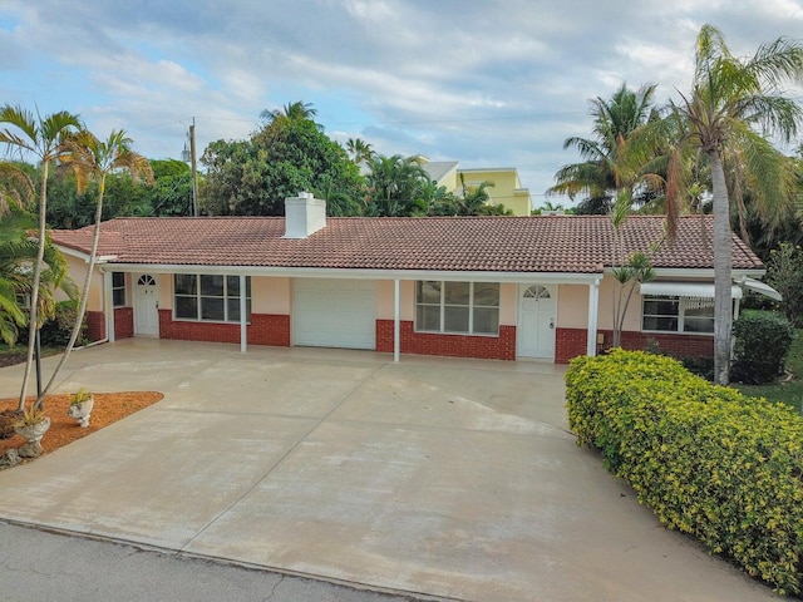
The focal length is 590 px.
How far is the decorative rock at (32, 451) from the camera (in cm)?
766.0
